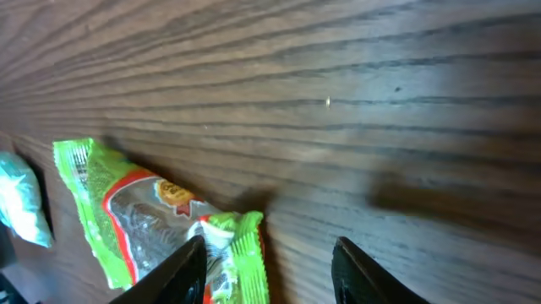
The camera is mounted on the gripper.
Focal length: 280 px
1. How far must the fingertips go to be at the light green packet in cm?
~9 cm
